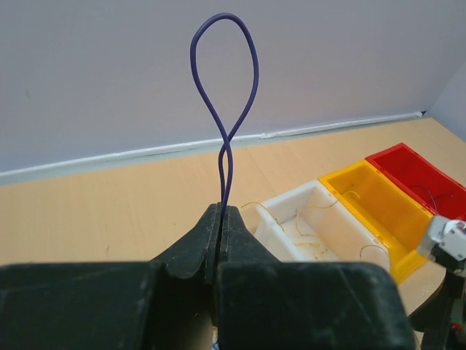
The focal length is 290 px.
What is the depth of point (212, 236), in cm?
9.8
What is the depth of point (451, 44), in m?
0.661
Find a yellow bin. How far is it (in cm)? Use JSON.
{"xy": [390, 214], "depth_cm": 47.5}
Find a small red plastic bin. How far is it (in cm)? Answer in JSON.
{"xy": [408, 170], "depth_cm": 54.6}
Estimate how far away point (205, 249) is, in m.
0.087
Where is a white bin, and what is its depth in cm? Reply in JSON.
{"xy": [330, 229], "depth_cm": 43.2}
